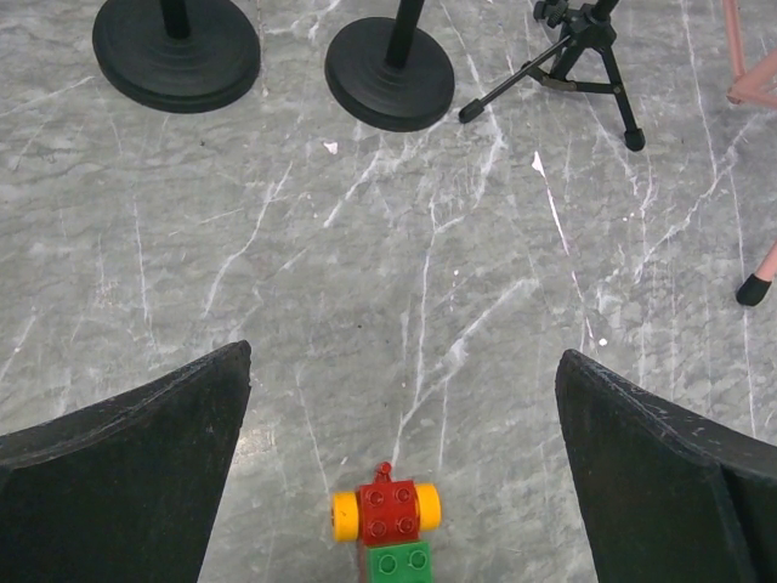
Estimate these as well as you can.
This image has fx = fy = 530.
Relative to the jaws, the side-to-side position of the small tripod near (x=586, y=33) is 5.2 inches to the right.
